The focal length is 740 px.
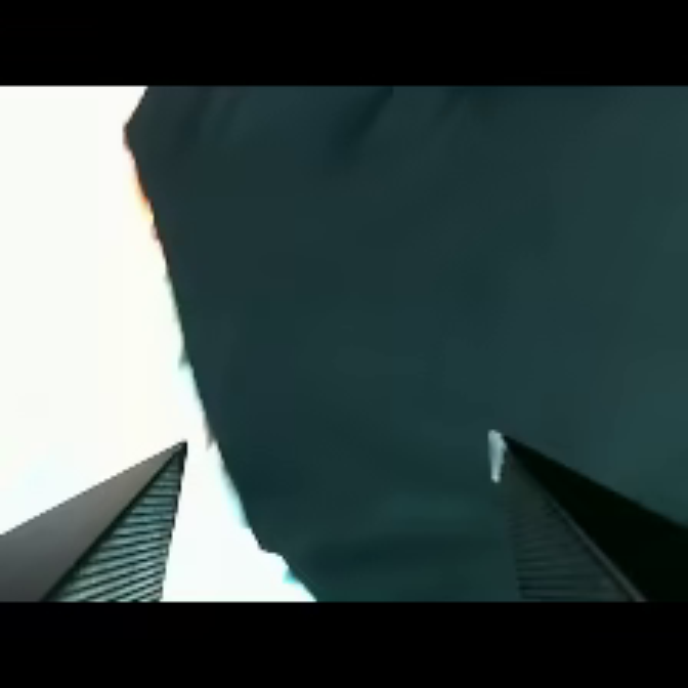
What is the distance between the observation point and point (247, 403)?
0.28 metres

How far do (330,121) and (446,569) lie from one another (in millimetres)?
201

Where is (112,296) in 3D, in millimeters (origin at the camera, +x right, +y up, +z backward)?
(-71, 20, -250)

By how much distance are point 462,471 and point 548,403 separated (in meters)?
0.05

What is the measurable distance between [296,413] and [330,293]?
49mm

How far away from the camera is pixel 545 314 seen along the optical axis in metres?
0.30

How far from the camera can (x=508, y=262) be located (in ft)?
0.94

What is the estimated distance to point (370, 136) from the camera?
10.00 inches

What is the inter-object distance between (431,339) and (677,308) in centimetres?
11.2

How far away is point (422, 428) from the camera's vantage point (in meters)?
0.30

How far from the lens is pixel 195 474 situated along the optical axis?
0.28 m

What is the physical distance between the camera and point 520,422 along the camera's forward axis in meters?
0.31

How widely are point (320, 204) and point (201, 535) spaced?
0.449 feet

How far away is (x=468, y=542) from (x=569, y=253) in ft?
0.44

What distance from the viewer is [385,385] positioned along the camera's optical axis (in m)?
0.29

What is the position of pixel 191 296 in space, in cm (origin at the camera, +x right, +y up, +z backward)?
(-4.5, 2.1, -25.7)

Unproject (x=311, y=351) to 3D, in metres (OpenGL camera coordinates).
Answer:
(-0.003, 0.002, -0.276)

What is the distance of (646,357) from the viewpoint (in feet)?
1.04
